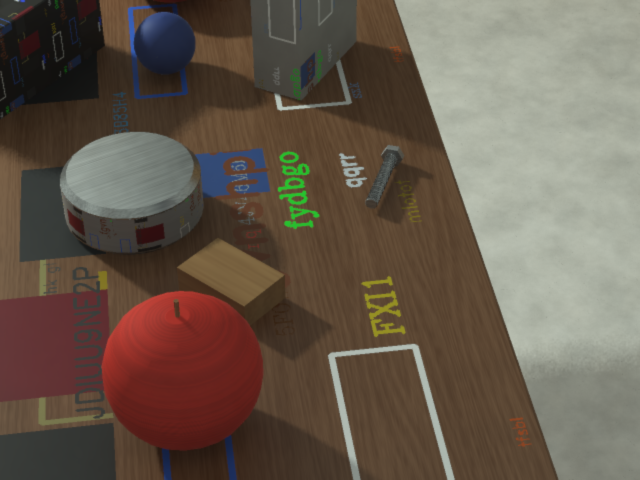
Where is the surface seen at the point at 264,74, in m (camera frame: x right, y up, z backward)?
(-0.038, 0.113, -1.020)

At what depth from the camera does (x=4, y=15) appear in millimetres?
986

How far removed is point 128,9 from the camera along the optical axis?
43.84 inches

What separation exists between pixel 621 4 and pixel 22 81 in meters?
1.655

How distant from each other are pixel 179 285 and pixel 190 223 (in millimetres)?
50

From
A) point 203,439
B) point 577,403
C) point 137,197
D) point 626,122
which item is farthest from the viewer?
point 626,122

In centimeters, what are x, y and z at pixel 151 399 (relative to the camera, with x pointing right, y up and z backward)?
(-8.2, -7.8, -73.1)

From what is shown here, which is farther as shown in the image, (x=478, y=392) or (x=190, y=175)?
(x=190, y=175)

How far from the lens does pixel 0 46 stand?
98.0cm

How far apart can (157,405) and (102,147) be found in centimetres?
24.2

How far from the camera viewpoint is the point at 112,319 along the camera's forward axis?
854mm

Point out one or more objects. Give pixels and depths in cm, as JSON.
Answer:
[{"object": "block", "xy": [233, 279], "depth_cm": 85.2}, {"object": "ball", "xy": [164, 43], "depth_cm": 101.6}]

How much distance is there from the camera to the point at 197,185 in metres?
0.900

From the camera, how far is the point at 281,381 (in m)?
0.814

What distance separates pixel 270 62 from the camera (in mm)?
1011

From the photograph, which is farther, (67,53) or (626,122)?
(626,122)

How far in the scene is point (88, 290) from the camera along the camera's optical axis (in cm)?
87.3

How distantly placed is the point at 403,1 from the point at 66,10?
1.527m
